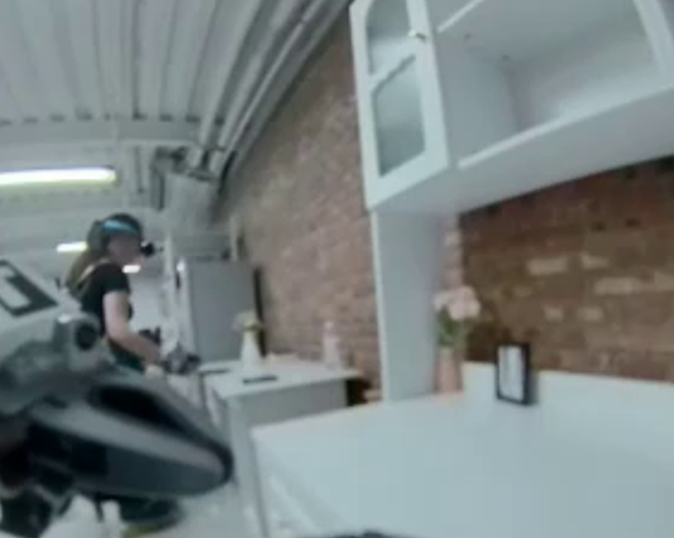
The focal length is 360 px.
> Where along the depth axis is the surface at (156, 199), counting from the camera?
Approximately 433.0 cm.
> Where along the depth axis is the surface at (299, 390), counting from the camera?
Approximately 140.1 cm.
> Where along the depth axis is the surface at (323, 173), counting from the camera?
Approximately 194.2 cm.
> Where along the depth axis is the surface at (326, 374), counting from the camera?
Approximately 156.8 cm.
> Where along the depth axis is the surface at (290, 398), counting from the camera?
Approximately 137.5 cm.
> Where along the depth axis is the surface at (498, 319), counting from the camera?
Approximately 94.5 cm.
